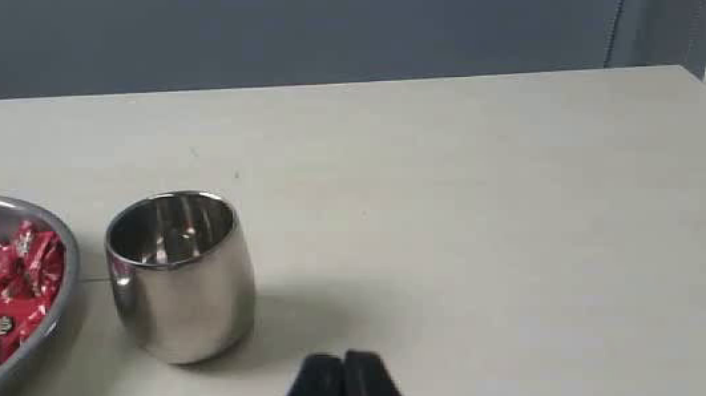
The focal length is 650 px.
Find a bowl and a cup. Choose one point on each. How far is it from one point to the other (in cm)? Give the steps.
Bowl: at (3, 392), depth ~ 31.9 cm
Cup: at (182, 279), depth ~ 31.6 cm
Offset across the image ~ 10.2 cm
Depth offset = 31.9 - 31.6 = 0.3 cm
Distance = sqrt(offset across the image**2 + depth offset**2) = sqrt(10.2**2 + 0.3**2) = 10.2 cm
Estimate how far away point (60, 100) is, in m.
0.664
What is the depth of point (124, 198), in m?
0.505
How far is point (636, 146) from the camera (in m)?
0.538
